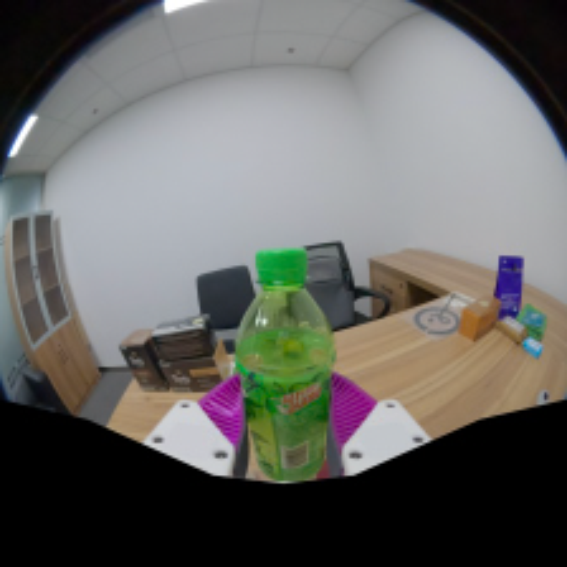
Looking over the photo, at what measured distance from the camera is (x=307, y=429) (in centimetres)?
10.0

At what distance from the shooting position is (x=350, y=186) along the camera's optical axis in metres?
1.593

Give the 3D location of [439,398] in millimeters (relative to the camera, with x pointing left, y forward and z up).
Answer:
(-286, 286, -216)

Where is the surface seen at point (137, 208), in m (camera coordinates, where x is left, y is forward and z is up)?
(1.173, 1.403, 0.586)

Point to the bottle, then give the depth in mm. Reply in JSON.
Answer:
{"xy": [289, 375], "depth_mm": 91}

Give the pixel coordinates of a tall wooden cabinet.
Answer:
(39, 299)

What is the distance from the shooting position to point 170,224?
1485 mm

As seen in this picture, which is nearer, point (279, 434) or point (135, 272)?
point (279, 434)

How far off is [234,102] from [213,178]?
0.699m

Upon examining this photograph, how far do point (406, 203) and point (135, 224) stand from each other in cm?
211.9

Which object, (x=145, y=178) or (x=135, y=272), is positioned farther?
(x=135, y=272)

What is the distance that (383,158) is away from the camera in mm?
1469

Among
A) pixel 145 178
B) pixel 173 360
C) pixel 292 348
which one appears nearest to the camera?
pixel 292 348

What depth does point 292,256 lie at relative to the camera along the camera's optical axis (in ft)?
0.325

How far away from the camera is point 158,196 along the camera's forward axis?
140.9 centimetres

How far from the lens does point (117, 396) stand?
1.370 meters

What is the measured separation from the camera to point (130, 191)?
1348 mm

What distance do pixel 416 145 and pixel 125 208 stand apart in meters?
2.232

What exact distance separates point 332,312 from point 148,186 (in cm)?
163.5
